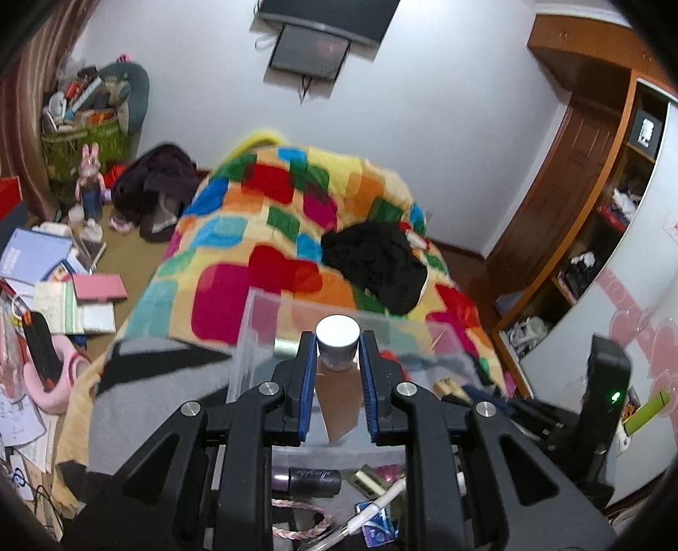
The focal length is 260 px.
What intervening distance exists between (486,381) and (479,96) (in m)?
1.897

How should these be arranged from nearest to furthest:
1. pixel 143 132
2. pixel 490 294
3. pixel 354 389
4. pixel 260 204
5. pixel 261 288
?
pixel 354 389 → pixel 261 288 → pixel 260 204 → pixel 143 132 → pixel 490 294

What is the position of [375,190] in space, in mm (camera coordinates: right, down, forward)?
(124, -282, 854)

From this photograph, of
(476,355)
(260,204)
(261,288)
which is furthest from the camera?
(260,204)

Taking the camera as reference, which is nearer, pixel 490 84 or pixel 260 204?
pixel 260 204

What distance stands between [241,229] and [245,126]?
115.4 centimetres

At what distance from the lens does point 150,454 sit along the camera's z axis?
4.1 centimetres

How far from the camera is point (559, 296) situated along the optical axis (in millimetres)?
1206

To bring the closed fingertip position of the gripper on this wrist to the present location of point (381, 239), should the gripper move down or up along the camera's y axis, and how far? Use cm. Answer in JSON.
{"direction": "up", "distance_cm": 13.5}

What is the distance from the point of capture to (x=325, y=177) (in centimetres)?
80.1

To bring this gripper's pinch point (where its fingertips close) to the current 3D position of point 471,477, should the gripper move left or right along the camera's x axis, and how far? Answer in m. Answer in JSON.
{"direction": "right", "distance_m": 0.037}

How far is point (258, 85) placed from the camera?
3.841 ft

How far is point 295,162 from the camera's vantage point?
76.3 centimetres

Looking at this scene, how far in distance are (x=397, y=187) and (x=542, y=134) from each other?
1.893 m

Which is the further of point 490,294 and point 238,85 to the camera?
point 490,294

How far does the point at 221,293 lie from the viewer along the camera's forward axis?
394mm

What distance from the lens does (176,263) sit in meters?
0.452

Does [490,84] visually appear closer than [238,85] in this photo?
No

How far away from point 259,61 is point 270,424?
1655 mm

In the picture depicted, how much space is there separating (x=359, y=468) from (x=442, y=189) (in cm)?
202.8

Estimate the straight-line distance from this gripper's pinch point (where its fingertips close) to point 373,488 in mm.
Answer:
157

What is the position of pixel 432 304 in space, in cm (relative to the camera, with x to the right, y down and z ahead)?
(25.0, 8.3, 67.0)

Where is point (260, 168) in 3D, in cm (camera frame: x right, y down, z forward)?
(-22.9, -30.6, 69.4)

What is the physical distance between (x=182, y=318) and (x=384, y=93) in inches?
63.48

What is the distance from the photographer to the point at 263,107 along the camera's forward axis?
4.181ft

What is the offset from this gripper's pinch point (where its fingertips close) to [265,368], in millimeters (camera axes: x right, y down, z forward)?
(-81, 71, 136)

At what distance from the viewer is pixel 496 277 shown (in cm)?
211.1
